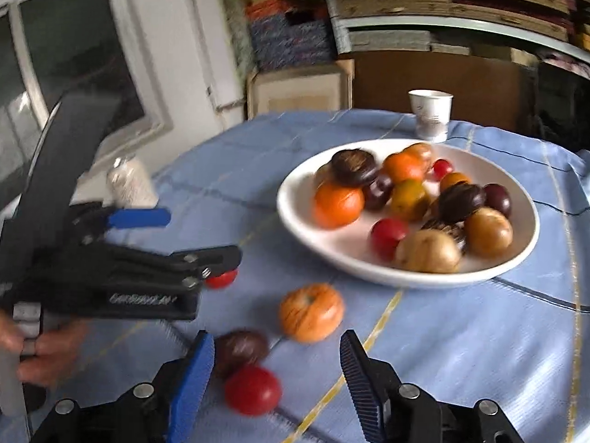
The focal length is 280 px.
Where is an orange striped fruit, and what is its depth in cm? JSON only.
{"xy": [311, 312], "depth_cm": 16.7}
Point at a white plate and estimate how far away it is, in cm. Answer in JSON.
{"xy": [300, 227], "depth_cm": 22.7}
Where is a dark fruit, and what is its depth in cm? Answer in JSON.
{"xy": [241, 349], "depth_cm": 15.4}
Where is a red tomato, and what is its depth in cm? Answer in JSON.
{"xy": [252, 389], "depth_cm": 14.2}
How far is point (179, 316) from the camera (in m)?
0.128
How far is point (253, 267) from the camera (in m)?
0.251
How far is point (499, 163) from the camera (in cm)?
31.3
